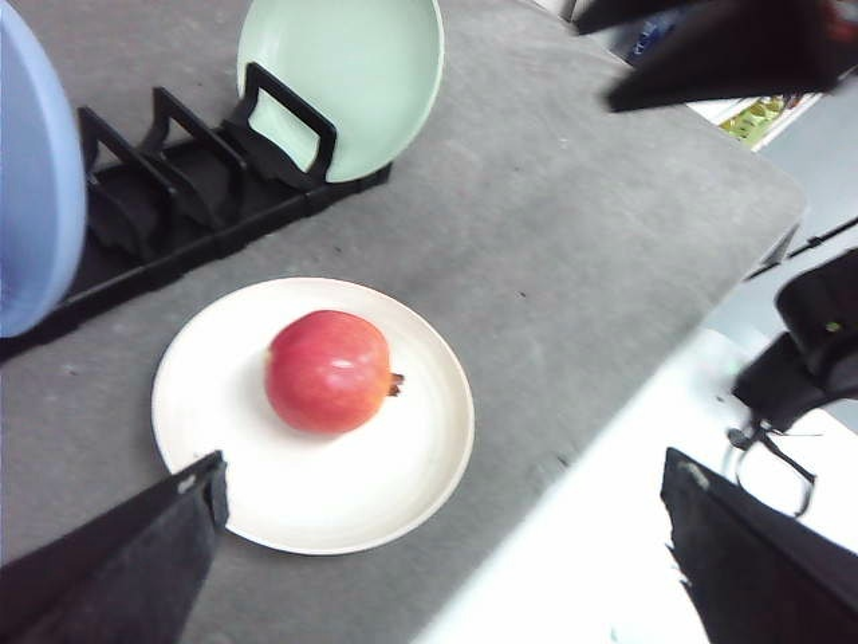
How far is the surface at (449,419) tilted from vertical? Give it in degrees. 60
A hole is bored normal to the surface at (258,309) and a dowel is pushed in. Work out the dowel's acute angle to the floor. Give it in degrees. 58
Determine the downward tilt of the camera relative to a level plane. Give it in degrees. 48
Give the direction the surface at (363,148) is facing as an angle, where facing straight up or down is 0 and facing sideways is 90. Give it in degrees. 43
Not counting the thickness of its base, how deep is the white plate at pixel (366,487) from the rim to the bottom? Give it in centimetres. 2
